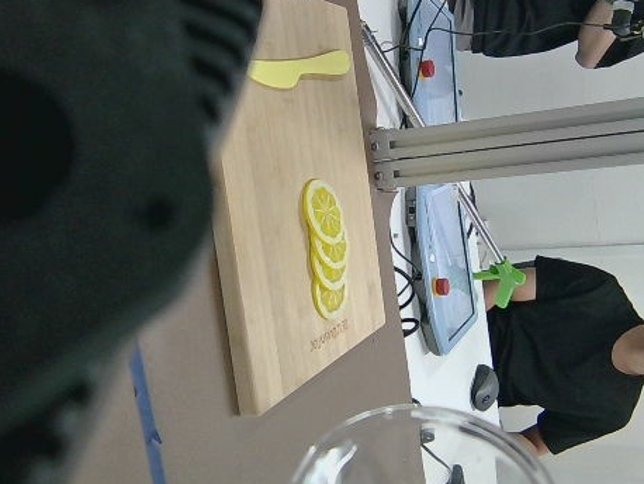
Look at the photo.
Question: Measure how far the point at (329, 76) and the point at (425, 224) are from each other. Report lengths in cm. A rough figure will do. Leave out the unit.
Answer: 51

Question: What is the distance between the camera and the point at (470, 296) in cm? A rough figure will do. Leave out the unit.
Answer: 123

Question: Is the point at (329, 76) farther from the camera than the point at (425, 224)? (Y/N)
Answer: N.

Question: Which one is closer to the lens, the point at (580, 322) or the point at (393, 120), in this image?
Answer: point at (393, 120)

